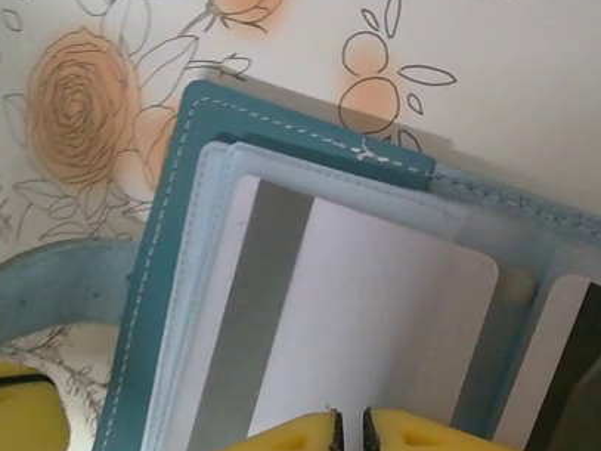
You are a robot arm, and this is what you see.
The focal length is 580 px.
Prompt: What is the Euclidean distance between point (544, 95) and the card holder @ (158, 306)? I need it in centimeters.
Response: approx. 8.7 centimeters

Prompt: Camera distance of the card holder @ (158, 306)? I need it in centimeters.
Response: approx. 12.5 centimeters

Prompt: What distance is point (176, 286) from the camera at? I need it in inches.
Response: approx. 4.8 inches

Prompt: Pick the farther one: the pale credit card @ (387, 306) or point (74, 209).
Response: point (74, 209)

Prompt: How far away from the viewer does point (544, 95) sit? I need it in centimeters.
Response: approx. 9.5 centimeters

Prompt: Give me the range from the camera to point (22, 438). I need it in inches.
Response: approx. 4.4 inches

